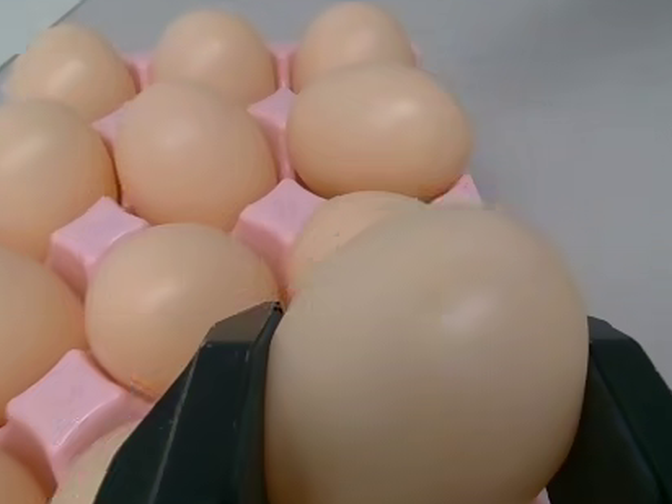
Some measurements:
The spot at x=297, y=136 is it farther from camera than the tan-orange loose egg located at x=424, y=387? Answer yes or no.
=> yes
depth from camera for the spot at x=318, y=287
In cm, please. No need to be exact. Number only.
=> 8
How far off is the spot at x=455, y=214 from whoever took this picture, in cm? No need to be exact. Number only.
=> 8
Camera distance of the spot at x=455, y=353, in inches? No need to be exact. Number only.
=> 3
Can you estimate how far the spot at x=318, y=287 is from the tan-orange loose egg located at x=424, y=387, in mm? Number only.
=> 19
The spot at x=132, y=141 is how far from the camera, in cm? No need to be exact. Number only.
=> 16
